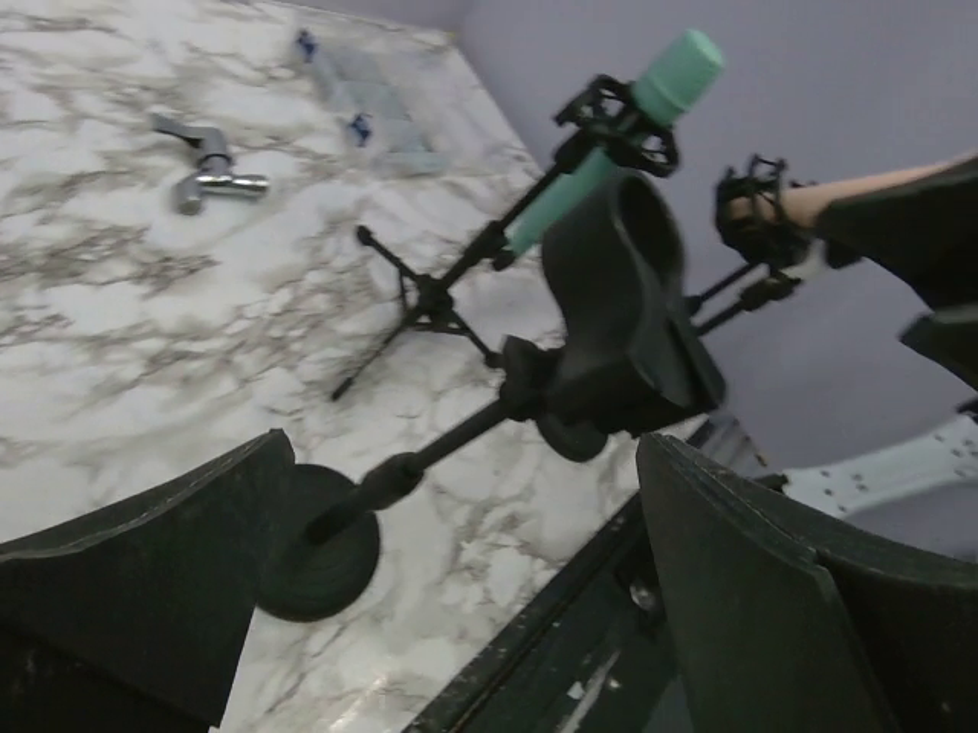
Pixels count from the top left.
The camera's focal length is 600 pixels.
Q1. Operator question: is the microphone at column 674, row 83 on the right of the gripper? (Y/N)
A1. Y

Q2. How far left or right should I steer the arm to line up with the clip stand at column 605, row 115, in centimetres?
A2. That's 8.8 centimetres to the right.

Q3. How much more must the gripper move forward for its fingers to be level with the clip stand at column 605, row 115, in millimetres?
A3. 337 millimetres forward.

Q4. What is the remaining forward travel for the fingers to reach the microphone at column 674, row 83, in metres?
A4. Something like 0.345 metres.

